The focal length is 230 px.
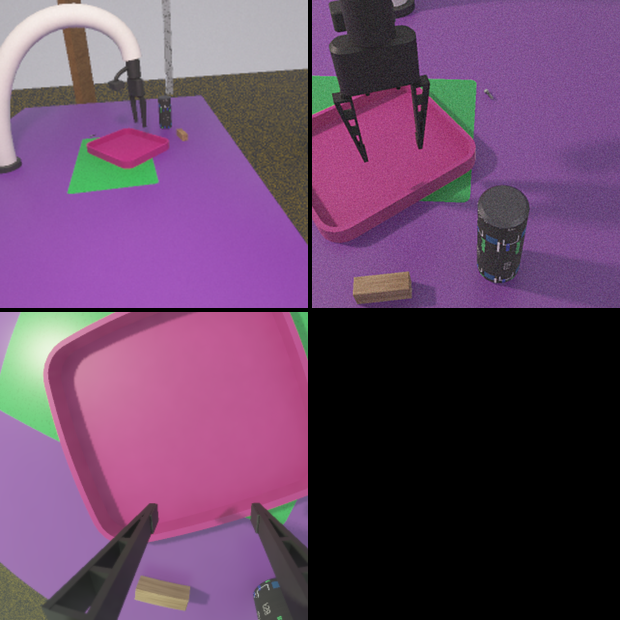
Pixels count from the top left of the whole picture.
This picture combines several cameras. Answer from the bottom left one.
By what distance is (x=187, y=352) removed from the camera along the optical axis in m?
0.194

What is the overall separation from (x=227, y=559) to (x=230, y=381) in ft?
0.648

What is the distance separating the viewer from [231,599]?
10.20 inches

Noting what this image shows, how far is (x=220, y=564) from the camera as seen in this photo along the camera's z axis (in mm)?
247

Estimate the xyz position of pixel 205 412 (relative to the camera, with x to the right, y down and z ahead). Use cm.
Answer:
(4.7, -4.9, 20.5)

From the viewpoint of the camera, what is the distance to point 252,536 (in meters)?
0.229

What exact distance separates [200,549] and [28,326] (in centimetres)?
34.7

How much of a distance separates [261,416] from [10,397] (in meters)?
0.307

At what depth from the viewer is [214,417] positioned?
0.204 m

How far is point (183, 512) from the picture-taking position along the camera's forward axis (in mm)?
235

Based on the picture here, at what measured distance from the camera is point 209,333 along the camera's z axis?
0.606 feet

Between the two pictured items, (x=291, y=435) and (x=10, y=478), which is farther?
(x=10, y=478)

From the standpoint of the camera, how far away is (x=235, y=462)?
0.209 meters

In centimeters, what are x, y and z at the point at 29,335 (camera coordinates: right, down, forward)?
(-16.9, -15.7, 23.3)

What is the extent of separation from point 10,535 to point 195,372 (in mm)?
373

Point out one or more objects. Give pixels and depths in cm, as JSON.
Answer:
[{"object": "tray", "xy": [189, 408], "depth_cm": 20.7}, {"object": "block", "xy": [162, 593], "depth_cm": 24.9}]
